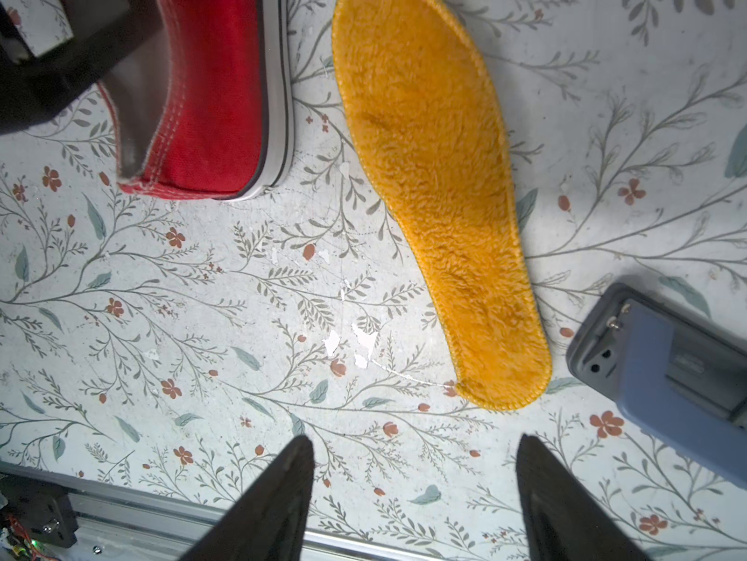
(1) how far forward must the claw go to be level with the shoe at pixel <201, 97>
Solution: 100 millimetres.
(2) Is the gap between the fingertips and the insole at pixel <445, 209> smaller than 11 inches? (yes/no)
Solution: Yes.
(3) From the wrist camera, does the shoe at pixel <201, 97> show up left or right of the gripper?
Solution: Left.
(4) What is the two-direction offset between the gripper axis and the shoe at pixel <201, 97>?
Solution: Left: 101 millimetres, up: 92 millimetres.
